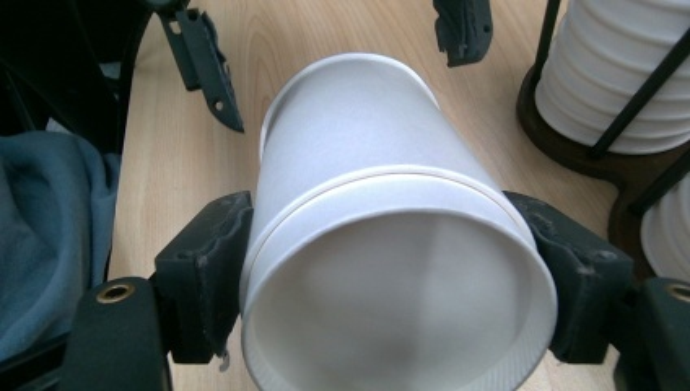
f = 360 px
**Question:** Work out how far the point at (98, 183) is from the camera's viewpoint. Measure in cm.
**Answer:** I'd estimate 28 cm.

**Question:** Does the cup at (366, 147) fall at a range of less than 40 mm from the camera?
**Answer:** no

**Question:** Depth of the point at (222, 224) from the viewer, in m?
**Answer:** 0.08 m or so.

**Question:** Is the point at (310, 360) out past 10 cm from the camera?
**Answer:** no

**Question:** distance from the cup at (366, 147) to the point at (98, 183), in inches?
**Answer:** ~11 in

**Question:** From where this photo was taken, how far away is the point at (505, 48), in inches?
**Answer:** Approximately 11 in.

